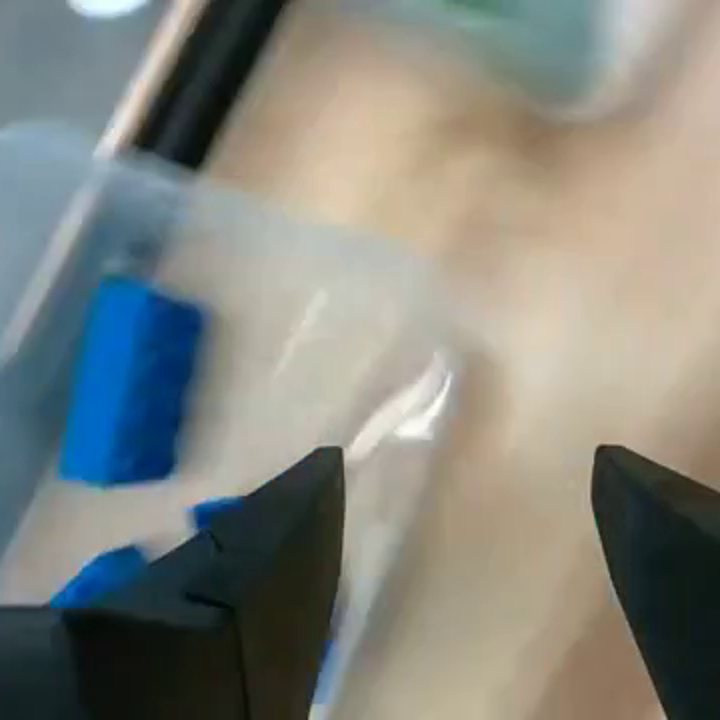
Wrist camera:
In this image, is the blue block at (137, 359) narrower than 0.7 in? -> No
